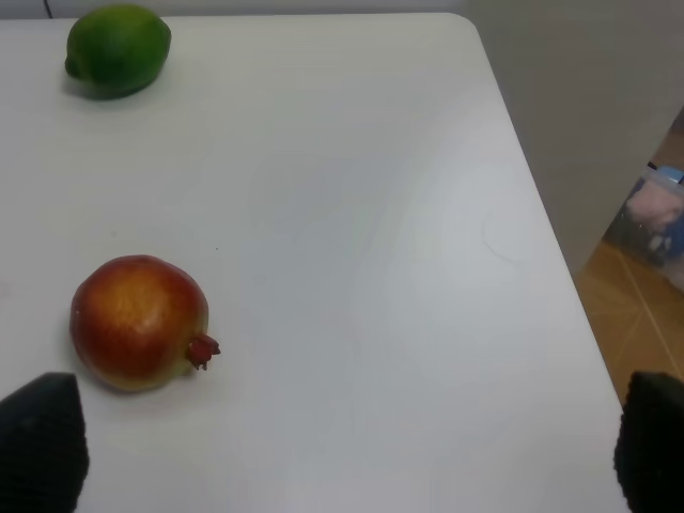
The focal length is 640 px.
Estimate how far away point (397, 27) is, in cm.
61.7
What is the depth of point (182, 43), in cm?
61.5
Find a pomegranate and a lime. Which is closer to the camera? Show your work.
Pomegranate: at (140, 322), depth ≈ 33.7 cm
Lime: at (119, 48), depth ≈ 50.2 cm
Compare the depths: 33.7 < 50.2
Answer: pomegranate
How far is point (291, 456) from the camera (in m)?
0.35
